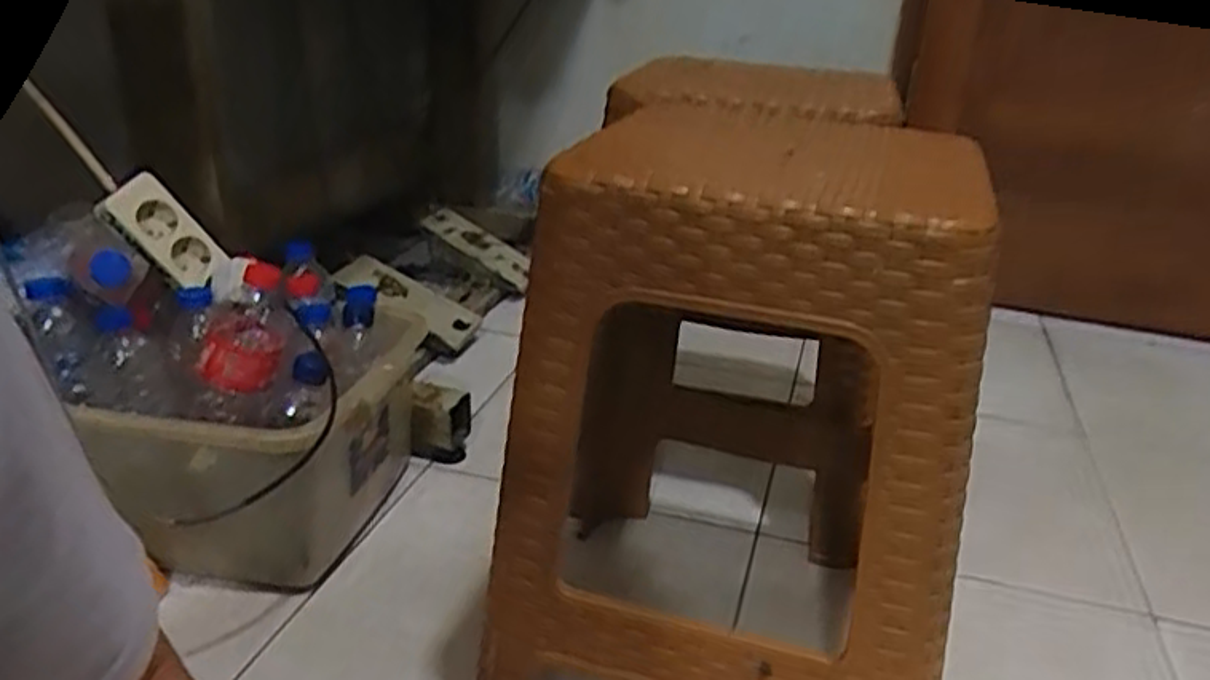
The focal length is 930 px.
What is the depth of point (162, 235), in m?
0.891
